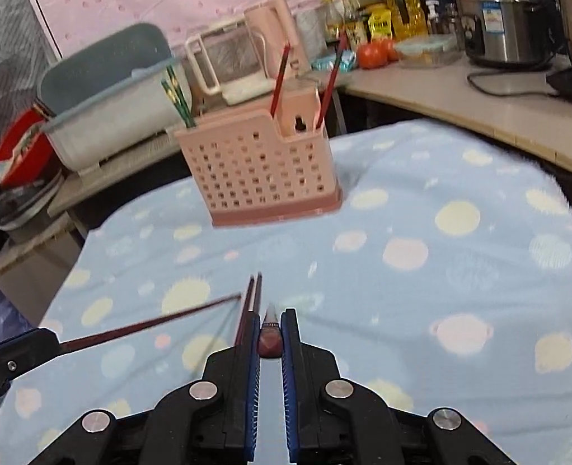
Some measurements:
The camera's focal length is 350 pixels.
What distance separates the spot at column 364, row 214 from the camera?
Approx. 0.415 metres.
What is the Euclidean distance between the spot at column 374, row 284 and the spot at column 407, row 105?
Approx. 0.465 metres.
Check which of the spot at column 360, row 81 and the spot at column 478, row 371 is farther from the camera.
The spot at column 360, row 81.
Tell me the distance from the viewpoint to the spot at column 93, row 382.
Approx. 0.301 metres.
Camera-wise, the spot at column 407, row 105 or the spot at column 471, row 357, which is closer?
The spot at column 471, row 357.
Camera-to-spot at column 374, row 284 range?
Approx. 0.317 metres.
